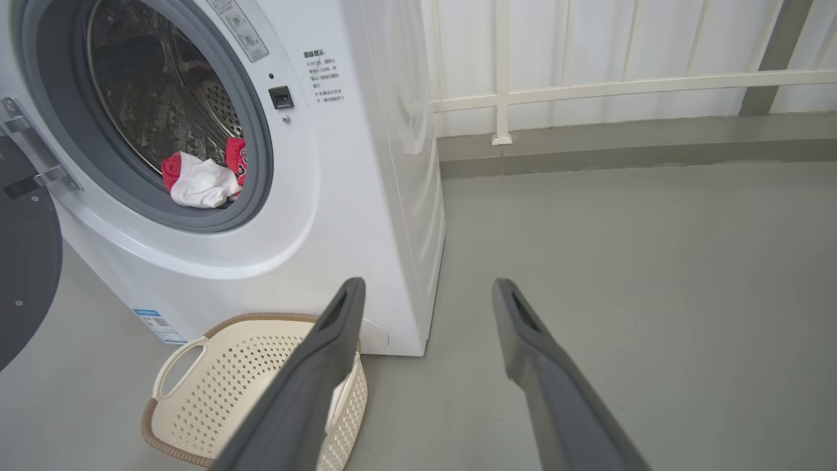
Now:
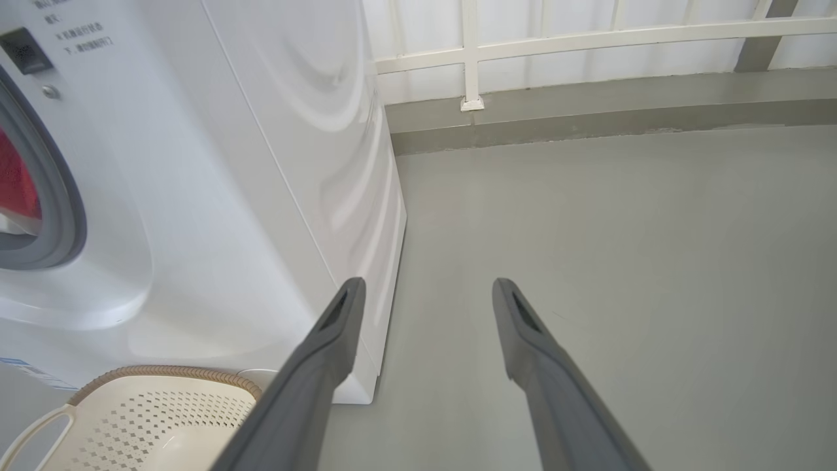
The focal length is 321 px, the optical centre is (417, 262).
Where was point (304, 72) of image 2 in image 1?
[403, 115]
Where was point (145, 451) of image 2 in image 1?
[244, 387]
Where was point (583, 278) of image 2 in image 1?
[594, 278]
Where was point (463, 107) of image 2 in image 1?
[494, 142]
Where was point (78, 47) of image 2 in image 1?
[324, 99]
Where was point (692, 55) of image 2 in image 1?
[698, 101]
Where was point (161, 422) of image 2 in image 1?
[258, 365]
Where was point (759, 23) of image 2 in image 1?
[754, 75]
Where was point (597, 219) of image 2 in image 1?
[608, 234]
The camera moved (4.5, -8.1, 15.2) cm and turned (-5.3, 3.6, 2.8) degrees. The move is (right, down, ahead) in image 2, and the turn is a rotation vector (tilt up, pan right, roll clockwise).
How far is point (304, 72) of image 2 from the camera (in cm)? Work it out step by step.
Same point in image 1: (403, 115)
Lens distortion: small
Corrected for the turn = (403, 115) rotated by (5.3, -3.6, -2.8) degrees = (373, 78)
Shift in x = 373 - 304 = 69 px
Pixels from centre = 373 - 417 = -44 px
Depth = (focal length * move right - pixels from centre * move ahead) / shift = (321 * 4.5 - (-44) * 15.2) / 69 = (1444.5 - (-668.8)) / 69 = 2113.3 / 69 = 30.6 cm
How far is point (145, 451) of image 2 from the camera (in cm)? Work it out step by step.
Same point in image 1: (244, 387)
Lens distortion: too large to triangulate
Estimated depth ~ 46.1 cm
